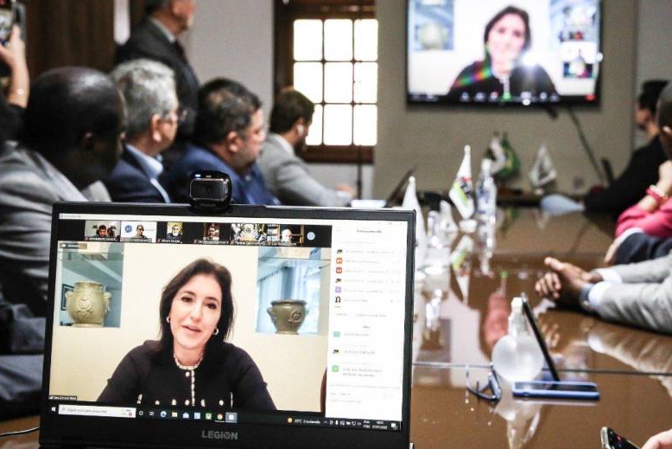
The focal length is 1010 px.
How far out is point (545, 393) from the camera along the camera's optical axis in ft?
5.19

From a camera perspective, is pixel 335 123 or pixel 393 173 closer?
pixel 393 173

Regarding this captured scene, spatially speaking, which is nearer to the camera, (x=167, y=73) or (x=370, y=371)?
(x=370, y=371)

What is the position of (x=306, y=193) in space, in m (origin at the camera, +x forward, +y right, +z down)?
(4.19, -0.12, -0.13)

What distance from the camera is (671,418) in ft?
4.92

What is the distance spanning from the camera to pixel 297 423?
3.71ft

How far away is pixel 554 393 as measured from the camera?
1.58 metres

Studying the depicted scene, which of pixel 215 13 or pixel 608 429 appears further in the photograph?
pixel 215 13

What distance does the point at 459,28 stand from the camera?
670cm

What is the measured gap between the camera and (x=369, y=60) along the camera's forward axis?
8.20m

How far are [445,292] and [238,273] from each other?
57.0 inches

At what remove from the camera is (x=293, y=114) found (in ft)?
14.5

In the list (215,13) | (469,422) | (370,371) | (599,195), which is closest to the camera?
(370,371)

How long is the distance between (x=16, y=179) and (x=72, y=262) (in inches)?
37.5

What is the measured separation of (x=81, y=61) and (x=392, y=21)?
2.49 meters

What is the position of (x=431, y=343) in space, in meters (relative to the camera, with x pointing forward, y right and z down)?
(1.98, 0.19, 0.23)

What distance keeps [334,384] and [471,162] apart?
231 inches

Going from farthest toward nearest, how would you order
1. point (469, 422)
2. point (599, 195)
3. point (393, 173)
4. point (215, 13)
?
point (215, 13), point (393, 173), point (599, 195), point (469, 422)

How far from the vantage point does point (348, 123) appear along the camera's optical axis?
827 cm

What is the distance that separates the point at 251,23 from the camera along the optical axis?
8.12 m

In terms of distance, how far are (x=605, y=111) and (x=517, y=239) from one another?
326cm

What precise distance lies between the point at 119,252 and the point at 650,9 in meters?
6.06

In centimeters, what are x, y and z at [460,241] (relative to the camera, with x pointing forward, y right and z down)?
(363, 45, 6)
